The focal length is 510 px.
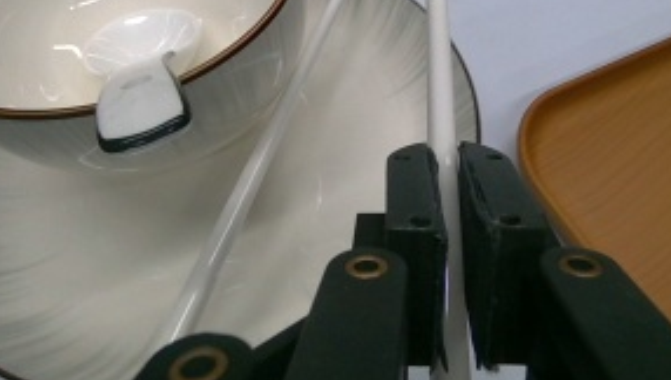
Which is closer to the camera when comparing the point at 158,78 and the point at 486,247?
the point at 486,247

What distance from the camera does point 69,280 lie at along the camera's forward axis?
173 millimetres

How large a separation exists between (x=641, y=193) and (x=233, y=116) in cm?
14.6

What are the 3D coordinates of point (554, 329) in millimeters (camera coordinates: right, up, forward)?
(29, -18, 65)

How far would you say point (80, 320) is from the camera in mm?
164

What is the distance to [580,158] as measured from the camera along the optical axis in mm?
186

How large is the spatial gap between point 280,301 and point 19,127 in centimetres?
8.4

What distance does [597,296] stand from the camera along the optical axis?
62 millimetres

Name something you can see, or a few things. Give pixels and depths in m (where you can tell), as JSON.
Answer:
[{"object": "chopstick", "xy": [439, 87]}, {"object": "bowl", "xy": [71, 5], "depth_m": 0.185}, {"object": "ceramic spoon", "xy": [141, 71], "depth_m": 0.117}]

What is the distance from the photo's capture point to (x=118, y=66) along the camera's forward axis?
0.187m

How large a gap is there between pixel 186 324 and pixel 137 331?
0.56 inches

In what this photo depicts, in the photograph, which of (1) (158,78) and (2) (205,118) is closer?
(1) (158,78)

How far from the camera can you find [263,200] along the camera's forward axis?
184 millimetres

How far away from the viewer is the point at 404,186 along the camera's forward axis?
0.086 meters

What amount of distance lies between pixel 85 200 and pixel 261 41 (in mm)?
96

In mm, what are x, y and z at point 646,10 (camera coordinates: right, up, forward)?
(151, 87, 227)

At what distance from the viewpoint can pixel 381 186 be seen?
0.182 m

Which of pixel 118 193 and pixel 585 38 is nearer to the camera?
pixel 118 193
